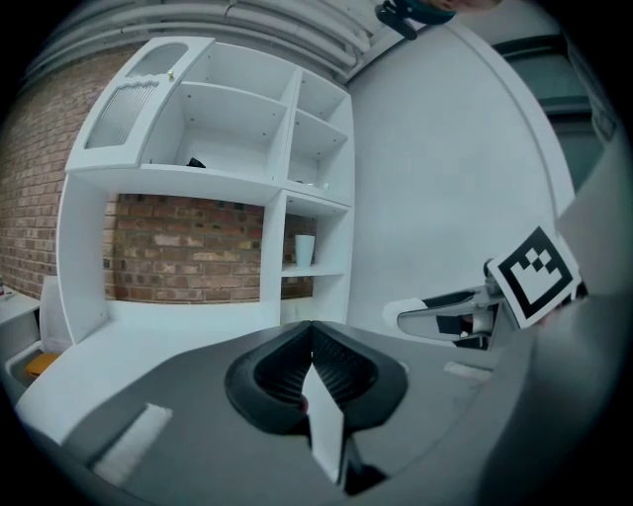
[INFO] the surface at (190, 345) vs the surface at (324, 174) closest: The surface at (190, 345).
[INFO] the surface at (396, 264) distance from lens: 74.9 cm.
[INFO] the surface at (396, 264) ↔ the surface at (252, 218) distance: 77.1 cm.
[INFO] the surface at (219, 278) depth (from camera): 59.6 cm.
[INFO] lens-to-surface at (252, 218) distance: 66.8 cm.
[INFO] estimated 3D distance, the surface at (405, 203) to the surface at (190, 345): 109.8 cm.
